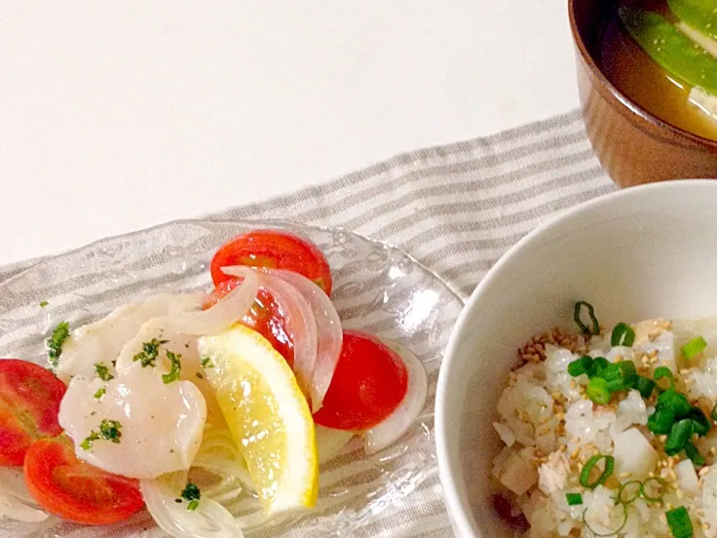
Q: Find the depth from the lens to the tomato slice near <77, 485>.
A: 360 mm
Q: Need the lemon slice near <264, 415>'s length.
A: 52 mm
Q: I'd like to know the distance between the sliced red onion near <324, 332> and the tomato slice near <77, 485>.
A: 78 mm
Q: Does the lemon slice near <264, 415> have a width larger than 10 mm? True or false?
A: true
